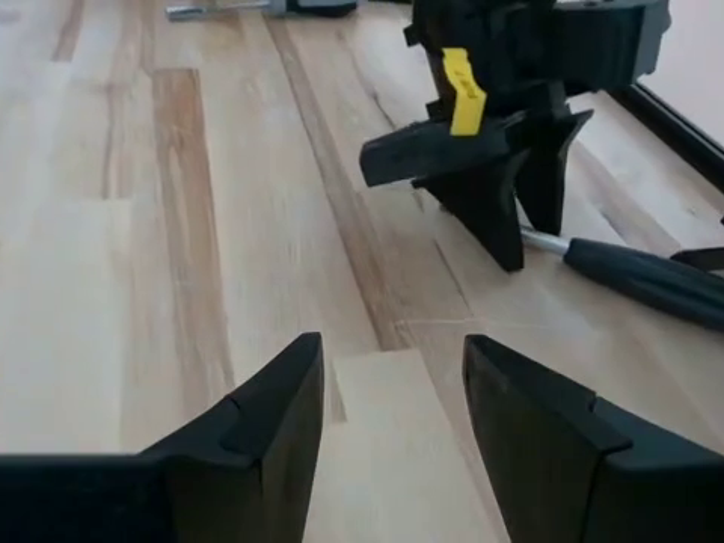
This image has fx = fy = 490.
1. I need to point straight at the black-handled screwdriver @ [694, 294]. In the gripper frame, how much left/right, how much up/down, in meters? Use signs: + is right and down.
+0.178, +0.048
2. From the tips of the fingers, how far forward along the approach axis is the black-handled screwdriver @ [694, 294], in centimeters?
15.0
